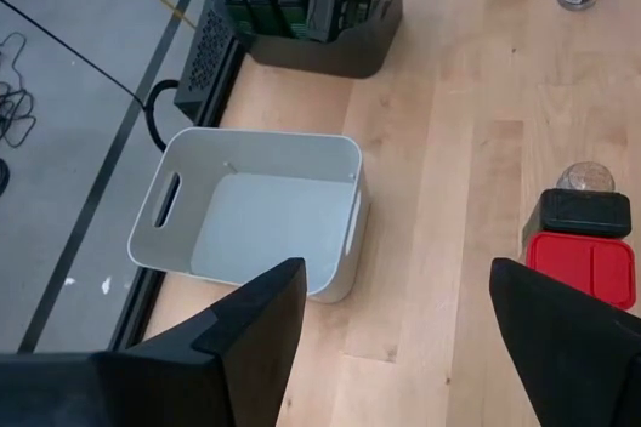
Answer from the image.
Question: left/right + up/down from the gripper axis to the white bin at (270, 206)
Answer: 10.8 cm left; 8.1 cm down.

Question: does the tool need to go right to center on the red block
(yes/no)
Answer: Yes.

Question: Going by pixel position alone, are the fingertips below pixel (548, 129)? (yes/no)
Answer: Yes.

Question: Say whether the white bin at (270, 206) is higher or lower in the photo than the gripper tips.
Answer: Higher.

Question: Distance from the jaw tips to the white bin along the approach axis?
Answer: 29.5 cm.

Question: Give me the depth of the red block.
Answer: 25.7 cm.

